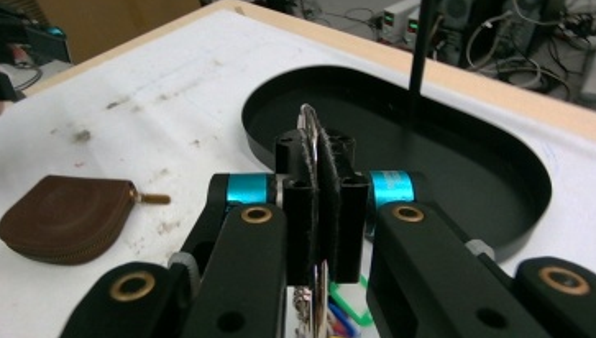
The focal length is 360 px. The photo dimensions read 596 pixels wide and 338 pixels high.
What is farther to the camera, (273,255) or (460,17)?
(460,17)

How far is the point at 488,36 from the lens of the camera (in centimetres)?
150.9

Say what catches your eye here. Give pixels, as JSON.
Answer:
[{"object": "ring", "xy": [307, 115]}]

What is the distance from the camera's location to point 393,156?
0.349 m

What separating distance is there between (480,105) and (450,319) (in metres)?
0.406

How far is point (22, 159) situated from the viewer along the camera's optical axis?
0.412m

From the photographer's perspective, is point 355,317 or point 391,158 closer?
point 355,317

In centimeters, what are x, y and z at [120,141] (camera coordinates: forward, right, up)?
(41.6, -21.2, 3.2)

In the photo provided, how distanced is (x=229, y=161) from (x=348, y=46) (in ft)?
0.916

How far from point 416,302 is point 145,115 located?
0.453 meters

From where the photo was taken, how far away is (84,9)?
5.351 ft

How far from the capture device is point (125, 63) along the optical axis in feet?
1.838

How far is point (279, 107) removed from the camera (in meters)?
0.424

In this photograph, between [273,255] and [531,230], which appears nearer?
[273,255]

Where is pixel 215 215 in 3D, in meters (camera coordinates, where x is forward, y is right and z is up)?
(0.084, -0.020, -0.011)

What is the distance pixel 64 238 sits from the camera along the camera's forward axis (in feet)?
0.947

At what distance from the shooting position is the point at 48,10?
154.0cm

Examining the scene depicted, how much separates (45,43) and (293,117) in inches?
9.77
